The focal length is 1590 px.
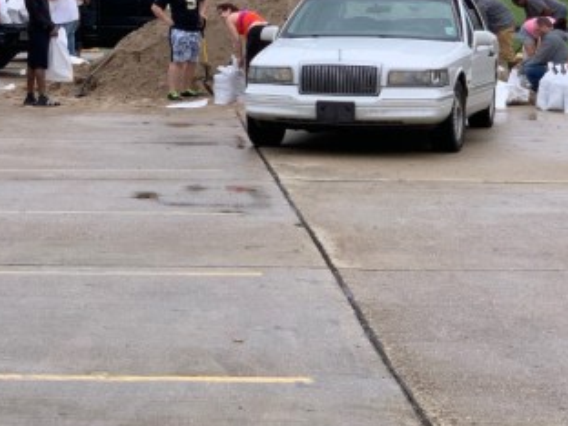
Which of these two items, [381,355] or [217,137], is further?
[217,137]

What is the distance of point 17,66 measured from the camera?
87.8 ft

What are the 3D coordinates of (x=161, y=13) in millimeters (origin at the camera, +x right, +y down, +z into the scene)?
(-1502, -2437, 19294)

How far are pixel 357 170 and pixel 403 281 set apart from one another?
16.4 ft

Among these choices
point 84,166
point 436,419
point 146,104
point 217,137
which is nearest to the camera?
point 436,419

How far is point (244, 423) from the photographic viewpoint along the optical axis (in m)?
5.97

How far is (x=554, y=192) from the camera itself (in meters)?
12.6

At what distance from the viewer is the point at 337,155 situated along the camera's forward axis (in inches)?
585

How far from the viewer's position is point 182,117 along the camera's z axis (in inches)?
741

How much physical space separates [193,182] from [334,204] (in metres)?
1.64

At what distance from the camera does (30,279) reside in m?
8.64

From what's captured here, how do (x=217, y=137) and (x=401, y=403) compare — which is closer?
(x=401, y=403)

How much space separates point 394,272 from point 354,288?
57cm

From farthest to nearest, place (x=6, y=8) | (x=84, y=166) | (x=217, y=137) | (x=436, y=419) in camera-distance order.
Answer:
(x=6, y=8), (x=217, y=137), (x=84, y=166), (x=436, y=419)

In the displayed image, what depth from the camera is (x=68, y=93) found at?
21643 millimetres

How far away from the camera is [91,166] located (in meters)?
13.8

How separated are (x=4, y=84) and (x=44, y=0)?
4359 mm

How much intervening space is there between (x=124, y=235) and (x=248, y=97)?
4.76 m

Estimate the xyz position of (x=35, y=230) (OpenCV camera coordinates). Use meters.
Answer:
(-1.62, 0.11, 10.30)

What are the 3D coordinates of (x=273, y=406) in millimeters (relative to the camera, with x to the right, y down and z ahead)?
(-40, 750, 6206)

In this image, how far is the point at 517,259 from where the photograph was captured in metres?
9.58

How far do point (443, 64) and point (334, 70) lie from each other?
1.00m
